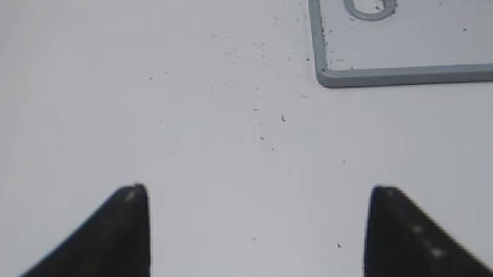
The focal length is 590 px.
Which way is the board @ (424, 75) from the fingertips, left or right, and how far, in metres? Around 0.122m right.
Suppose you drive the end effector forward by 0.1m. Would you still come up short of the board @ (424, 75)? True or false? True
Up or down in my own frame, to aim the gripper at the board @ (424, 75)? Shift down.
